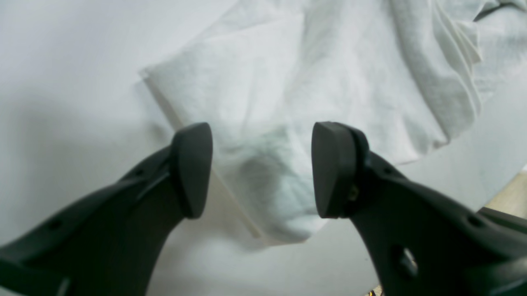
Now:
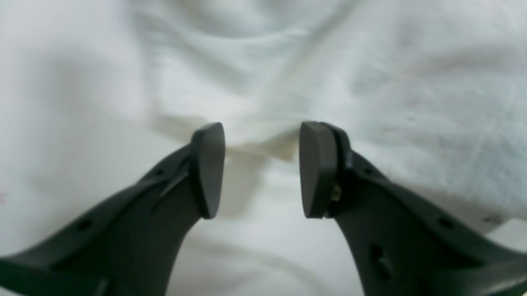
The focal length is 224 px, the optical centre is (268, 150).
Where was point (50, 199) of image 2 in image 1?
out of view
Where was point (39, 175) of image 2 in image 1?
out of view
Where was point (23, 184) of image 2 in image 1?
out of view
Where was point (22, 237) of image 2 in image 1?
out of view
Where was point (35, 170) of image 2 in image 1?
out of view
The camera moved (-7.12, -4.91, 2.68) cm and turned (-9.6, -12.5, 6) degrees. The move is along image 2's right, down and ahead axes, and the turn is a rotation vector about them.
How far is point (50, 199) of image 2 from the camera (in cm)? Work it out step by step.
In image 1: out of view, so can't triangulate
Estimated depth ≈ 20.9 cm
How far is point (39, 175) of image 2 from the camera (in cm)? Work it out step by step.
In image 1: out of view, so can't triangulate
Estimated depth ≈ 20.2 cm
